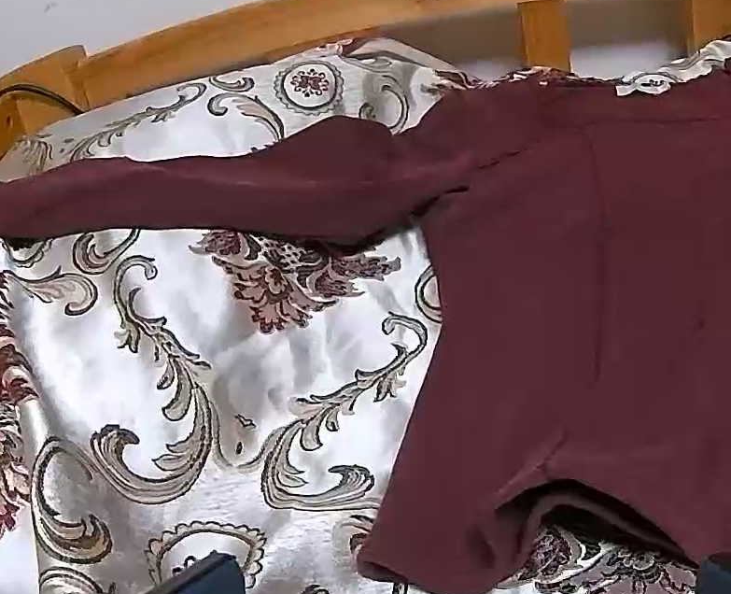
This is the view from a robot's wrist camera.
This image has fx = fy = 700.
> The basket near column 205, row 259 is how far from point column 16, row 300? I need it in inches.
no basket in this image
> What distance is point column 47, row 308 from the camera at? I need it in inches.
16
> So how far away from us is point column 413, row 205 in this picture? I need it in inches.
21
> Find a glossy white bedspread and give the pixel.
column 276, row 402
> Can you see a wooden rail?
yes
